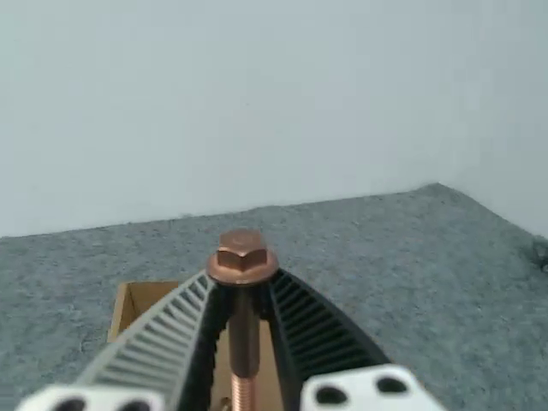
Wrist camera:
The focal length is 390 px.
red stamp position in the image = can't see any red stamp
range to the surface at (478, 221) = 65.0 cm
the surface at (392, 97)–the bolt @ (244, 255) distance = 57.1 cm
